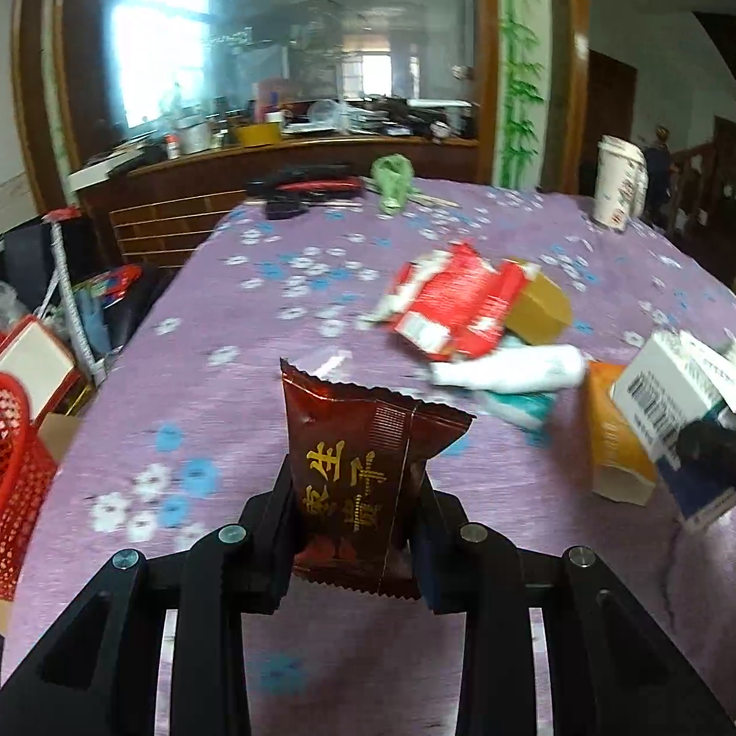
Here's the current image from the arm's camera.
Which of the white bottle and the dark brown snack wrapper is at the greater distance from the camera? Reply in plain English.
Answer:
In this photo, of the white bottle and the dark brown snack wrapper, the more distant one is the white bottle.
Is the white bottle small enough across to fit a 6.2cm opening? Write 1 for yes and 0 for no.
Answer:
1
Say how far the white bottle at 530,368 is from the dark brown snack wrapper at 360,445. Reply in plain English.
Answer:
As the crow flies, the white bottle at 530,368 to the dark brown snack wrapper at 360,445 is 16.1cm.
